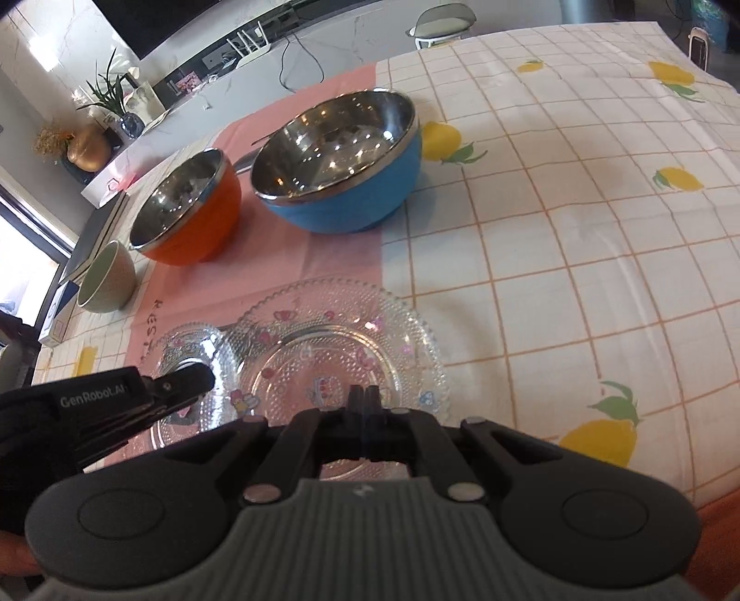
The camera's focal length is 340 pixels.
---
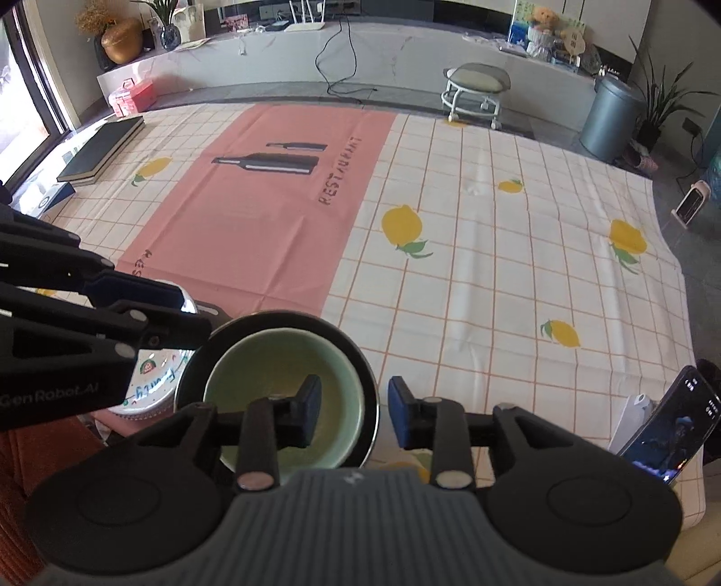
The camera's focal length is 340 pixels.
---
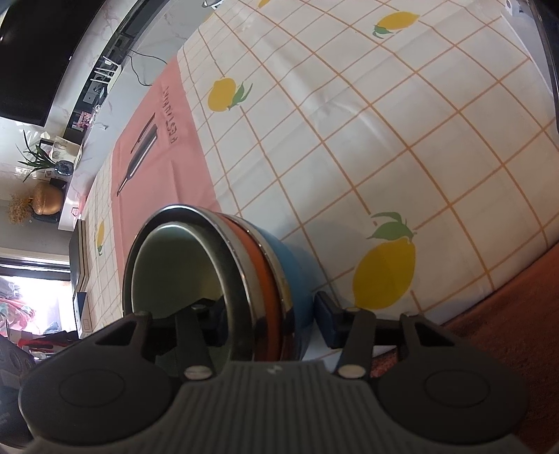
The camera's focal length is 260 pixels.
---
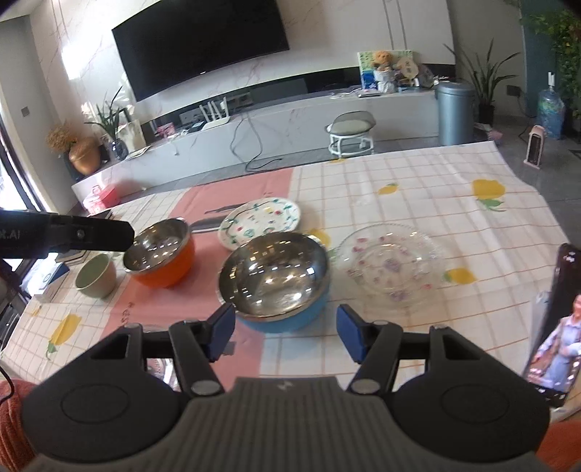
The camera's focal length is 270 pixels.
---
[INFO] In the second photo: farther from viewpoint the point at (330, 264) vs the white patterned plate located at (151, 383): the point at (330, 264)
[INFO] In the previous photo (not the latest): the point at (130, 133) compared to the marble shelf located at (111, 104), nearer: the point at (130, 133)
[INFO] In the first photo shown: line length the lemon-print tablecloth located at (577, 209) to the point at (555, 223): 2.2 centimetres
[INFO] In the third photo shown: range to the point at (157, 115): 39.9 centimetres
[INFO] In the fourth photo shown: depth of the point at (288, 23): 135.9 centimetres
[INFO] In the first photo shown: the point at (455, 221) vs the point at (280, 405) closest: the point at (280, 405)
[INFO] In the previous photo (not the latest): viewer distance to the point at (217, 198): 26.5 centimetres
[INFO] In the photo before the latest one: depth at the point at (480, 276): 12.1 centimetres
